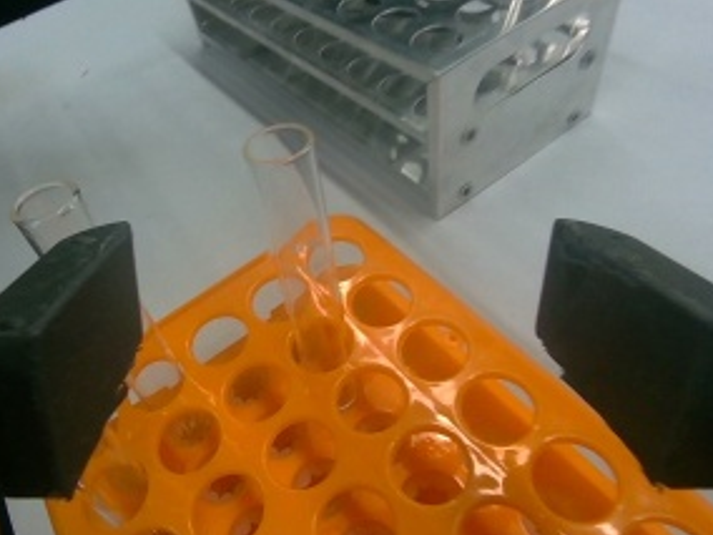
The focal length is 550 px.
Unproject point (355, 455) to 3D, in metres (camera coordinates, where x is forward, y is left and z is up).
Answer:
(0.135, 0.001, -0.046)

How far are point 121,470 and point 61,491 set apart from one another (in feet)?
0.26

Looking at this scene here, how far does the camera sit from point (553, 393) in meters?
0.14

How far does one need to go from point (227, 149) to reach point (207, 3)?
0.11 meters

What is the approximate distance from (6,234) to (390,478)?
256 millimetres

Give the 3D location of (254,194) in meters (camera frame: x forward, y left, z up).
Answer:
(0.273, 0.052, 0.037)

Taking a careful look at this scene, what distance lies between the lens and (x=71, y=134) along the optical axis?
33.0cm

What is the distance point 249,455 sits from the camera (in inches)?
5.42

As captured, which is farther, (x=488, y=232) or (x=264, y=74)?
(x=264, y=74)

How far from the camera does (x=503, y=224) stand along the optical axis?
241mm

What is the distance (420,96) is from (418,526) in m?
0.16

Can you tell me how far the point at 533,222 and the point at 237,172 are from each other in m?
0.15

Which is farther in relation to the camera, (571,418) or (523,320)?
(523,320)

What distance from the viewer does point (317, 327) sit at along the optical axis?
5.89 inches

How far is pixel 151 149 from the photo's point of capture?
1.008 ft

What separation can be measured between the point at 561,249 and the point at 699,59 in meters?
0.27

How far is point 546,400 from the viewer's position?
0.458 ft

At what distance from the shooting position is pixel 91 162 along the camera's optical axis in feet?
1.01

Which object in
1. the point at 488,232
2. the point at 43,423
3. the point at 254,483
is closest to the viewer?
the point at 43,423

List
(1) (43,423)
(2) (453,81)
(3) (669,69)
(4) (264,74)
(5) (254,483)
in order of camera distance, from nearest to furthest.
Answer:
(1) (43,423) < (5) (254,483) < (2) (453,81) < (3) (669,69) < (4) (264,74)

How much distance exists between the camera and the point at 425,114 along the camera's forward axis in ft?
0.71

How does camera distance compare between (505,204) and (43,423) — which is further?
(505,204)

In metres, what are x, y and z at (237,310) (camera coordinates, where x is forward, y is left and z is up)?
(0.166, 0.037, -0.013)
